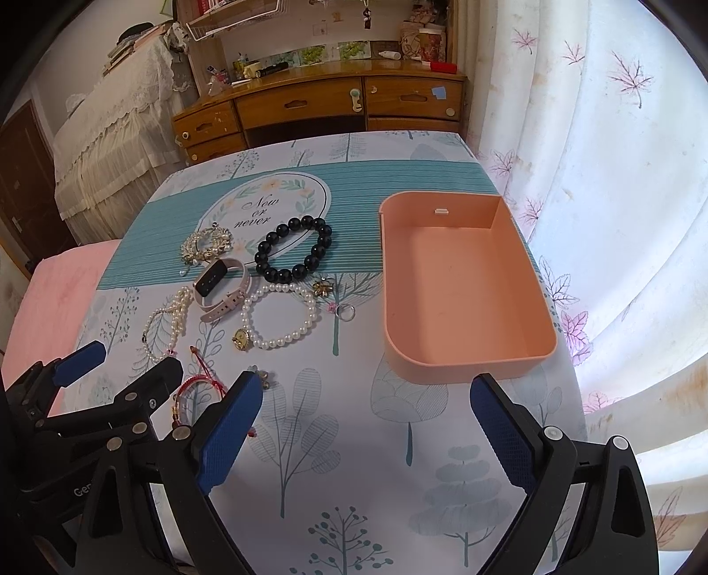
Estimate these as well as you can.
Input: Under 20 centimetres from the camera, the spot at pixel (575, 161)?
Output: Nope
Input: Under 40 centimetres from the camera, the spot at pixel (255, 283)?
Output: Yep
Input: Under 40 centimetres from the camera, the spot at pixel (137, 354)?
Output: Yep
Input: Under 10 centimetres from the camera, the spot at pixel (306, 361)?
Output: Nope
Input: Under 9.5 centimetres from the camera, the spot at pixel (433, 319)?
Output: Nope
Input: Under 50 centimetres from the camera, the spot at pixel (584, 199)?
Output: Yep
